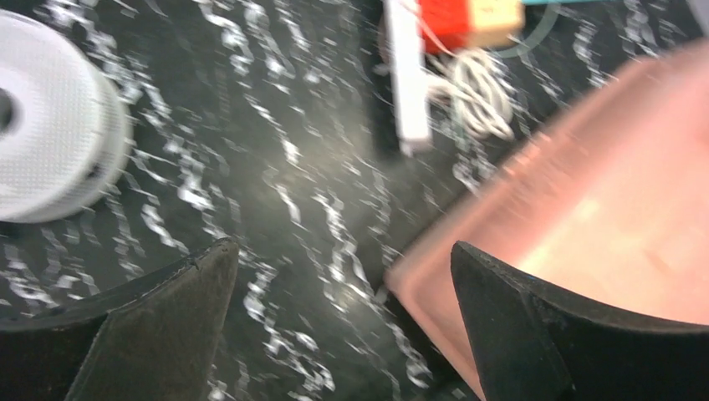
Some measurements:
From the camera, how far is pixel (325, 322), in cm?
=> 44.5 centimetres
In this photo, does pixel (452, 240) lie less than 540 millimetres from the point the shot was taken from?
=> yes
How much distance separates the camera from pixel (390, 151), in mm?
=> 480 millimetres
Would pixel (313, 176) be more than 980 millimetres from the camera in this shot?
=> no
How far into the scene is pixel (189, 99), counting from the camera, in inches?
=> 17.1 inches
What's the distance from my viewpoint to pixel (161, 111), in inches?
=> 16.8 inches
